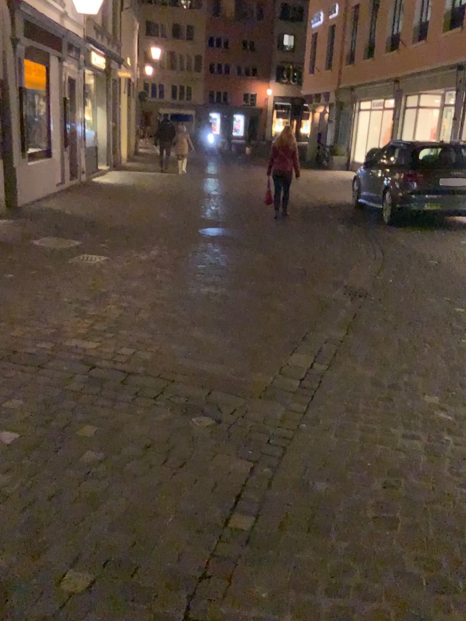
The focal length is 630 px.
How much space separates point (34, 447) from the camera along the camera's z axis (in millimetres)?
2721

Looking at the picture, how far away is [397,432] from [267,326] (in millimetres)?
1724

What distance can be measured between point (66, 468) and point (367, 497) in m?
1.22

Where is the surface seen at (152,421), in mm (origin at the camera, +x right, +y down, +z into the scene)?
(-393, 538, 3075)

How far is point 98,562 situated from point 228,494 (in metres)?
0.62

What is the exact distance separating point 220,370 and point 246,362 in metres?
0.24

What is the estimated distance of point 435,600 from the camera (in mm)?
1956

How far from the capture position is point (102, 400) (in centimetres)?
324

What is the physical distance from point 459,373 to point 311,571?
2.19 meters

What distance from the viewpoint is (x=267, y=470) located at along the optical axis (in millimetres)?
2713

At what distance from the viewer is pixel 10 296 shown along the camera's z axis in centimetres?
491

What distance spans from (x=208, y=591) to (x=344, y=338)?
2.73m

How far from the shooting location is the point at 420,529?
7.54 feet

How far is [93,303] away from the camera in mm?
4892

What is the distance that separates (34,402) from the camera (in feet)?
10.3

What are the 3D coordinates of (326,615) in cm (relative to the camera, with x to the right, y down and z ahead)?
(28, 91, 190)

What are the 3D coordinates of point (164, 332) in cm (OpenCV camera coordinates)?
(-48, 15, 434)

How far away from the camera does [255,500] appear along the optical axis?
2.49m
